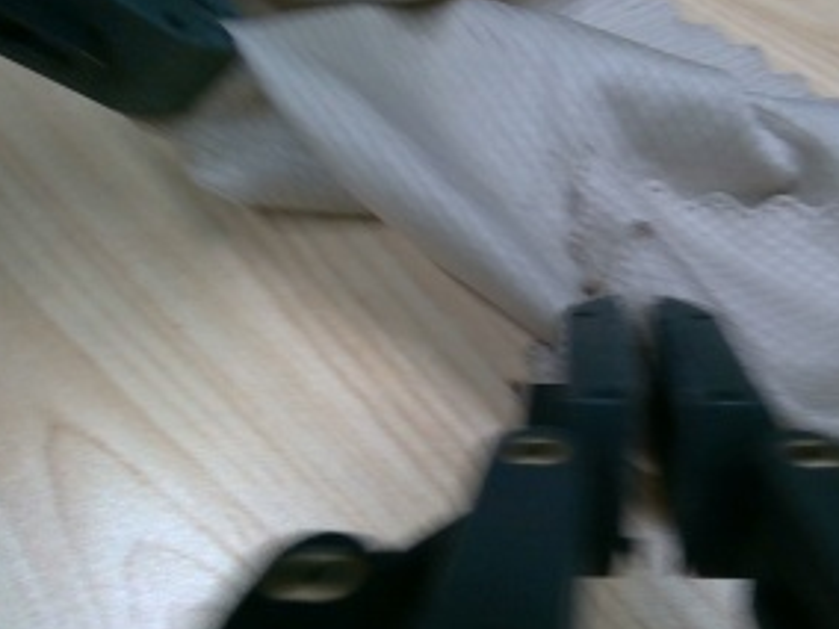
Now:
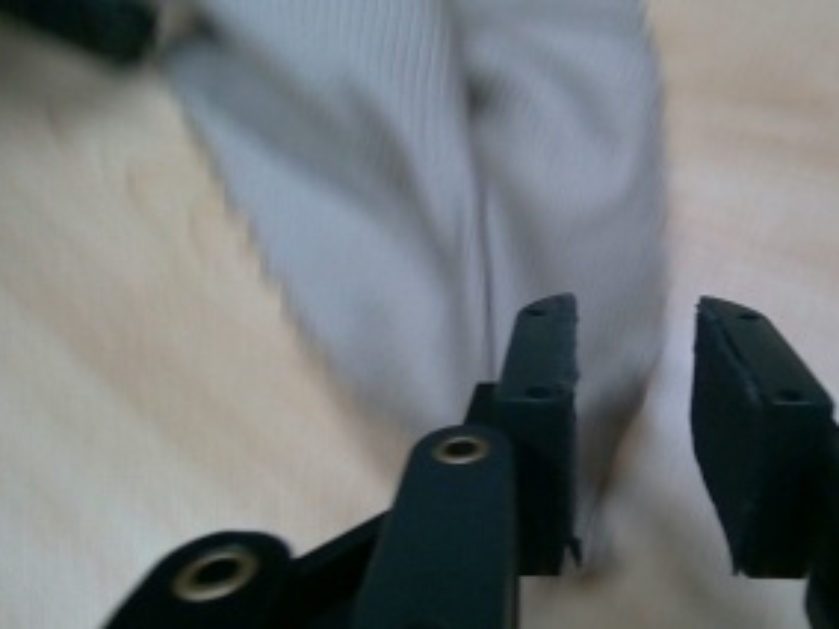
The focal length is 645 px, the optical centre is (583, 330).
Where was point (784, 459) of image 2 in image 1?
on the gripper
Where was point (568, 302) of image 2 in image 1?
on the gripper
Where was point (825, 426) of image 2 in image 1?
on the gripper
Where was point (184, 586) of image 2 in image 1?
on the gripper
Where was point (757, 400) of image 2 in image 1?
on the gripper
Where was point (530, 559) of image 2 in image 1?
on the gripper
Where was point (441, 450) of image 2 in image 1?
on the gripper
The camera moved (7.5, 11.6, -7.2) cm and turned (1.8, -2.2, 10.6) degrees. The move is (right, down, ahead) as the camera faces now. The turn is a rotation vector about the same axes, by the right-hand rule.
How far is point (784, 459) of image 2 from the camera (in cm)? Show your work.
In image 1: it moves with the camera, so can't triangulate
Depth by eye ~ 7.2 cm
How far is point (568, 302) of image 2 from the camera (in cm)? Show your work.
In image 1: it moves with the camera, so can't triangulate
Depth by eye ~ 9.8 cm
